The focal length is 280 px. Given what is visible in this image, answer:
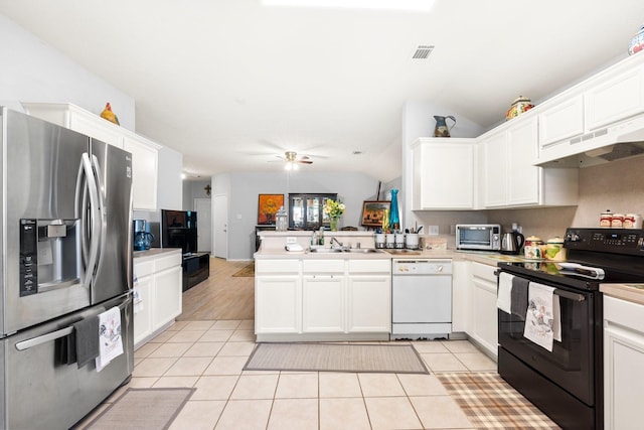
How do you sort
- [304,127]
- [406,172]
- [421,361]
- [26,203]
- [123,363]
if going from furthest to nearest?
[304,127] → [406,172] → [421,361] → [123,363] → [26,203]

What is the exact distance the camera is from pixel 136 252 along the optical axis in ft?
9.45

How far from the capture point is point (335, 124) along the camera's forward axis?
13.9 ft

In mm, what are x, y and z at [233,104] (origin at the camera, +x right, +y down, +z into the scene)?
(-1091, -1372, 3484)

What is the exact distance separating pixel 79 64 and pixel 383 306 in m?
3.55

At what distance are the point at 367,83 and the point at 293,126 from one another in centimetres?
158

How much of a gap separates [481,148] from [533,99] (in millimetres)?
637

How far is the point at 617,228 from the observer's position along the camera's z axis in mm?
1850

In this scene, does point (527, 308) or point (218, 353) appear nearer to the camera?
point (527, 308)

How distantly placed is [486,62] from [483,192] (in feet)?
3.98

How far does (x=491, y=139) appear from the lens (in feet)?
9.14

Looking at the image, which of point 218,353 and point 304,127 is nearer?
point 218,353

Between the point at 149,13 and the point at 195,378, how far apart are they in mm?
2682

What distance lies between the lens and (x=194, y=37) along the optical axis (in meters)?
2.29

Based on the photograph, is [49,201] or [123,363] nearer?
[49,201]

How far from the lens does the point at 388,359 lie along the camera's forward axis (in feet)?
7.78

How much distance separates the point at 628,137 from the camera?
153 centimetres

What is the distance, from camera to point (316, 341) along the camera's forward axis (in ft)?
8.86

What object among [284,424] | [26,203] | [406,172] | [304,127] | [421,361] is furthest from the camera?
[304,127]

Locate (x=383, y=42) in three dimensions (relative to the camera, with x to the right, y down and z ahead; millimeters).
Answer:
(523, -1455, 2377)

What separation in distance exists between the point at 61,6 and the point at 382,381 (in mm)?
3455

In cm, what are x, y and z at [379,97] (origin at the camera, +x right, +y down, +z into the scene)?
(68, -139, 331)

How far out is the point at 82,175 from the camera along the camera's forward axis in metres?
1.59
